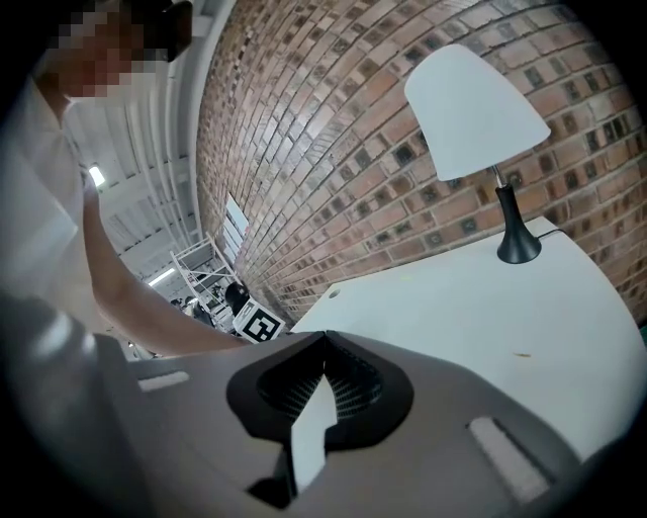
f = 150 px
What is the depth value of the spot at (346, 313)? 45.0 centimeters
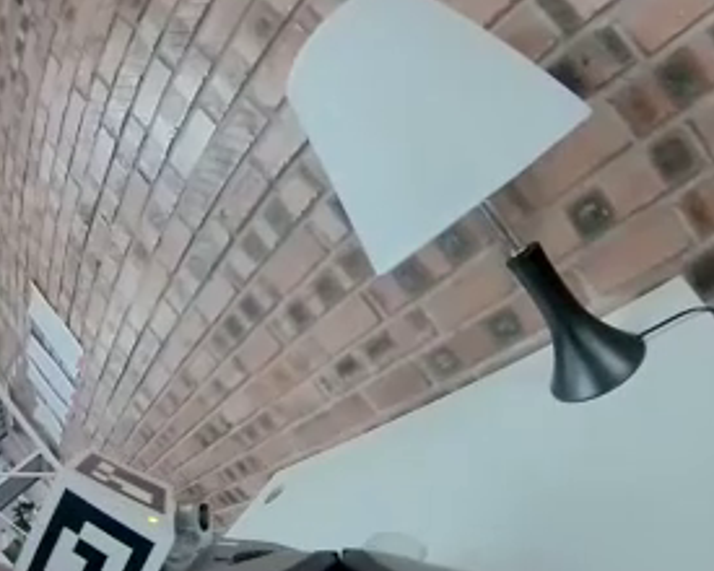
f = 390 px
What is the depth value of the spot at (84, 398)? 119.0 centimeters
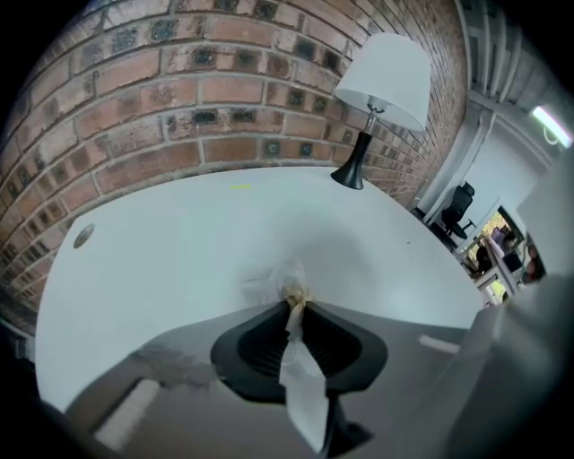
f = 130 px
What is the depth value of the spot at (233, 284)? 11.7 centimeters
